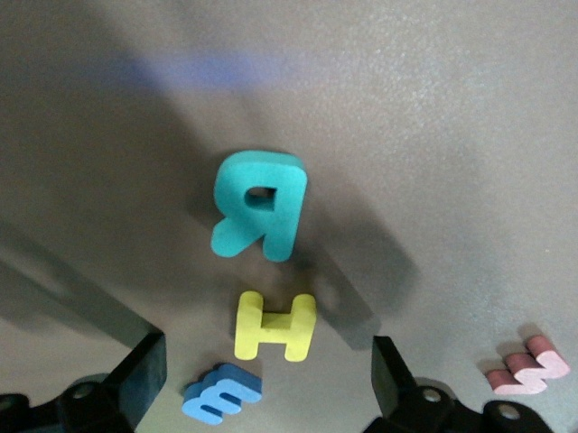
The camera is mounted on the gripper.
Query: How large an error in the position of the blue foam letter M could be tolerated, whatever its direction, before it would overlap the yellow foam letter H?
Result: approximately 2.2 cm
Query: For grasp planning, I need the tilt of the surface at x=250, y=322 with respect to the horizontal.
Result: approximately 7 degrees
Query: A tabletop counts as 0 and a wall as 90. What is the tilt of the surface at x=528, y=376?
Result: approximately 2 degrees
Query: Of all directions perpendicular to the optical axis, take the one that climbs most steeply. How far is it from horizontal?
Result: approximately 33 degrees
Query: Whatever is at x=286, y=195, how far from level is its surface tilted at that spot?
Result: approximately 1 degree
